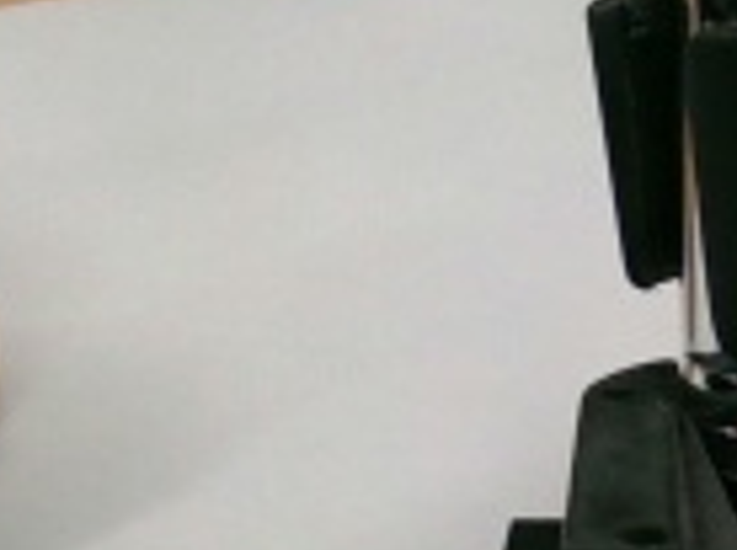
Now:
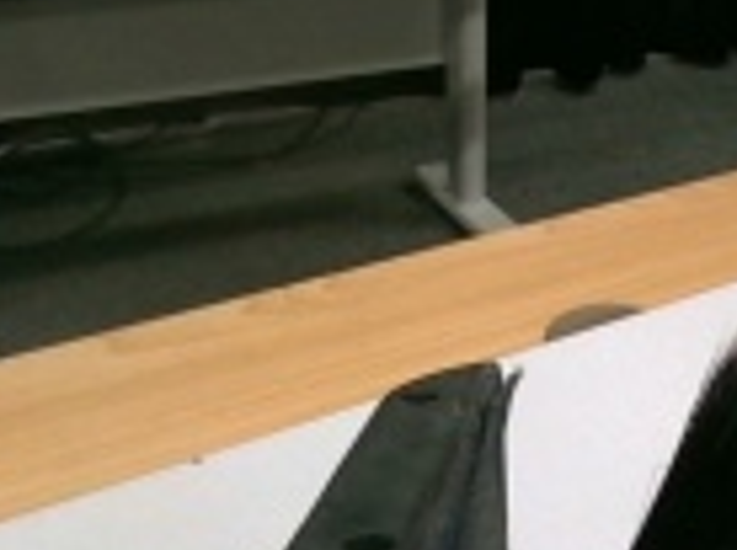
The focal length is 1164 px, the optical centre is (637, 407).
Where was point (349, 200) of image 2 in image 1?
out of view
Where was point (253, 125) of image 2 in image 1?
out of view
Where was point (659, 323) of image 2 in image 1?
[88, 0]
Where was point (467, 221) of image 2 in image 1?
hidden
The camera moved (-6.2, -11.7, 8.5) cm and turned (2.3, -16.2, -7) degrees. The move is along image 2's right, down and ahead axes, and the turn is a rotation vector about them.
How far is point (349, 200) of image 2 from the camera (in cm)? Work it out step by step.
Match in image 1: out of view, so can't triangulate
Estimated depth ≈ 186.1 cm
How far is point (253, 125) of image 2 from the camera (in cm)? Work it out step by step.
Match in image 1: out of view, so can't triangulate
Estimated depth ≈ 203.8 cm
